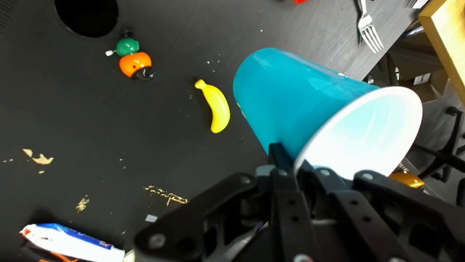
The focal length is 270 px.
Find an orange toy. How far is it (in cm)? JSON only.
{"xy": [136, 62], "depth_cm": 35.1}
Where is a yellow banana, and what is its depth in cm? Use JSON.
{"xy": [215, 97], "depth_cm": 43.1}
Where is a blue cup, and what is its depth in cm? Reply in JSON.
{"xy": [291, 93], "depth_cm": 16.7}
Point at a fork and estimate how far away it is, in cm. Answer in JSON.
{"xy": [368, 34], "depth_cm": 47.7}
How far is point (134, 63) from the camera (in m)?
0.350
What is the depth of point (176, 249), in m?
0.084
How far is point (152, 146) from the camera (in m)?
0.465
